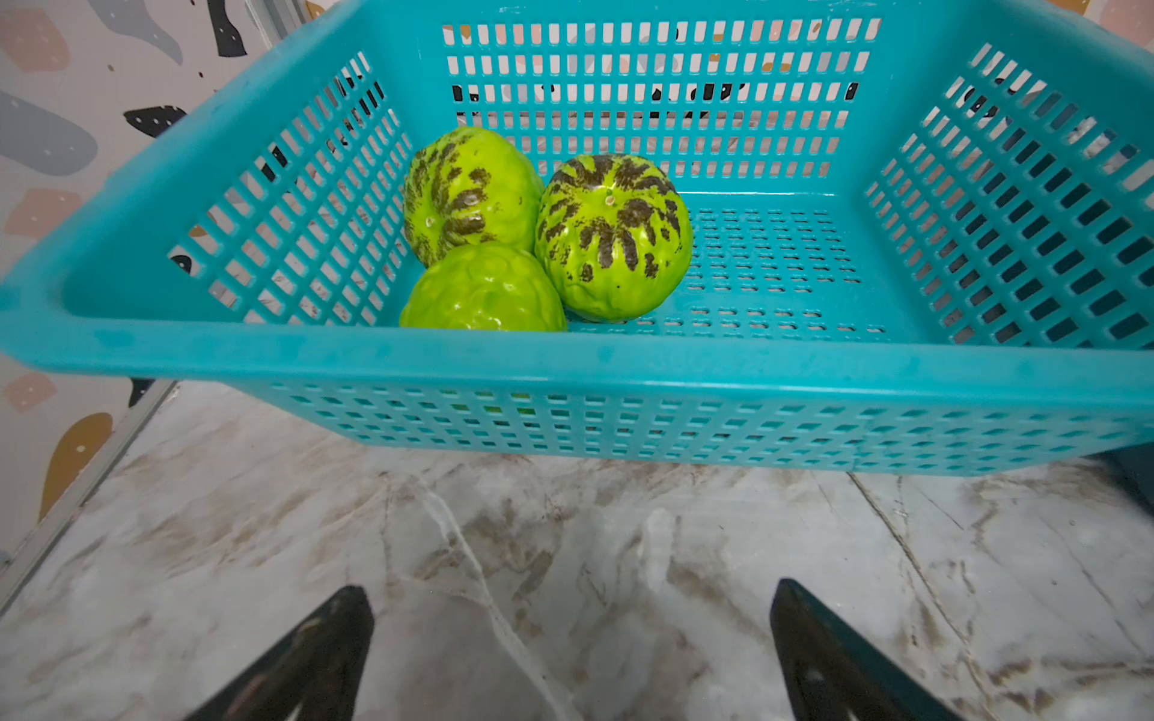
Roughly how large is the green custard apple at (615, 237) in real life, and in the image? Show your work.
True size ≈ 6.9 cm
Opposite edges: (537, 229), (691, 245)
Apparent size = sqrt((691 - 537)^2 + (245 - 229)^2) = 155 px
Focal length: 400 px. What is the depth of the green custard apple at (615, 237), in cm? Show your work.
Depth = focal length * true size / apparent size = 400 * 6.9 / 155 = 17.8 cm
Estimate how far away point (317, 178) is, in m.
0.20
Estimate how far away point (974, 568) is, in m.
0.15
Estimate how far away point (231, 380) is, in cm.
8.5
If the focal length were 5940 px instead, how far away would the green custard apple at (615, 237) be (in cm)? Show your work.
Depth = focal length * true size / apparent size = 5940 * 6.9 / 155 = 264.4 cm
